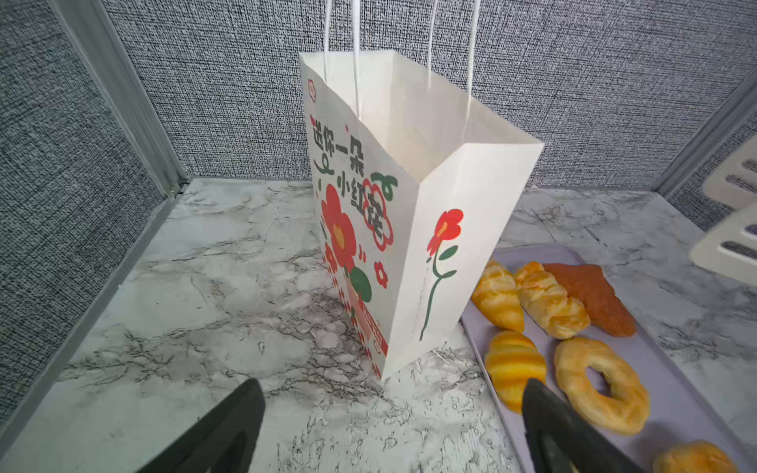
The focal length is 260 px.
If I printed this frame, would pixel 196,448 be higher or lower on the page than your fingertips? Pixel 196,448 is lower in the frame.
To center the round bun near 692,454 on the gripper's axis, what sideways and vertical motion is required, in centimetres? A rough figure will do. Shift 31 centimetres to the right and 21 centimetres down.
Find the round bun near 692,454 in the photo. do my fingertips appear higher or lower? The fingertips are higher in the photo.
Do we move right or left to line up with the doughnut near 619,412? My answer: right.
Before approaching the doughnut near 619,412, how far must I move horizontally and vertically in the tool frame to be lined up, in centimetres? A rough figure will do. In the end effector's frame, pointing the fingers straight at the doughnut near 619,412 calls for a shift of 26 centimetres to the right and 20 centimetres down.
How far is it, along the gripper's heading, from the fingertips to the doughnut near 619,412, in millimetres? Roughly 119 millimetres.
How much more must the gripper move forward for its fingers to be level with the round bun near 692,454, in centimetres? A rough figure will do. About 8 centimetres along the axis.
